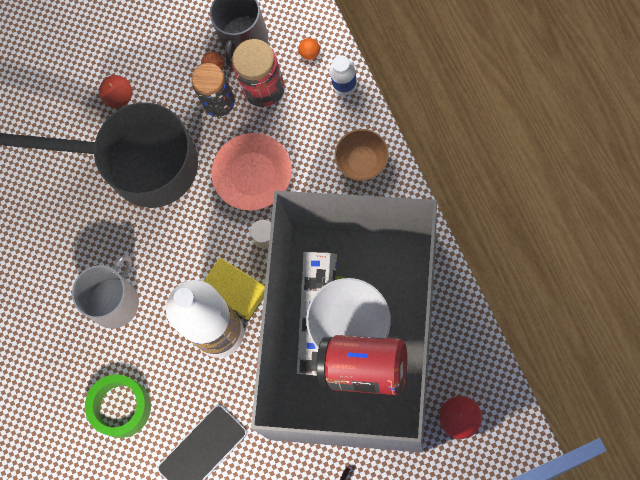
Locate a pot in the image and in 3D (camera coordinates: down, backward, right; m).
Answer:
(134, 153), at (-0.158, -2.183, -0.339)

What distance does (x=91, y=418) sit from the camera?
79.73 inches

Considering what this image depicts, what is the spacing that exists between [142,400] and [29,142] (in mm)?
493

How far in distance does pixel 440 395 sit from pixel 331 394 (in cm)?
18.6

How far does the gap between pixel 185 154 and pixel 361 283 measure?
444 millimetres

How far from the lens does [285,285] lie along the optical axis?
2.077 m

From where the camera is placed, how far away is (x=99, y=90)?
217.8 centimetres

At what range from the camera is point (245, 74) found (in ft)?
6.729

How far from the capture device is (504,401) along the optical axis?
79.38 inches

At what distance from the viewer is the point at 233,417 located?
204.5 cm

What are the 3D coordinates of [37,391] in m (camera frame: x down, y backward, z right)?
(0.266, -2.094, -0.496)

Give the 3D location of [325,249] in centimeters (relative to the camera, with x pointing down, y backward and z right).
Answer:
(1.7, -210.7, 1.0)

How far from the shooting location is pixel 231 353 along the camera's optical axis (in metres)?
2.076

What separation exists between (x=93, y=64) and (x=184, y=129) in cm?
27.7

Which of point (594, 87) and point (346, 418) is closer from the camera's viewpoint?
point (346, 418)

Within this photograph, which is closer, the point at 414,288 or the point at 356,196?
the point at 356,196

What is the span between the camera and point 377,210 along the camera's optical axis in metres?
1.959

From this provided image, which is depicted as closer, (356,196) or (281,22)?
(356,196)

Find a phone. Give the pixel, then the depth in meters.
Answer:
(203, 447), 2.036 meters
